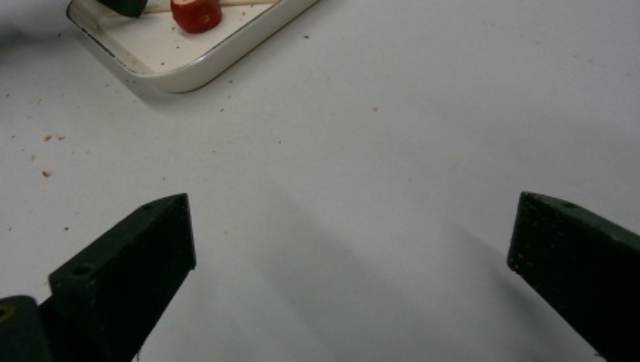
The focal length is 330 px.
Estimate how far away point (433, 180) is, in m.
0.126
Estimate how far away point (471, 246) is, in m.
0.110
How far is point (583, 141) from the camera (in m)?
0.123
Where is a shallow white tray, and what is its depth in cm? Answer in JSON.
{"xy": [168, 58], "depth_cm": 19.6}
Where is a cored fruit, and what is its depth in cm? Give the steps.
Position in the image: (192, 21)
Opposite edges: (172, 16), (221, 16)
Apparent size = 221 - 172 = 49 px
Real size ≈ 2.8 cm
Depth = focal length * real size / apparent size = 330 * 2.8 / 49 = 18.9 cm
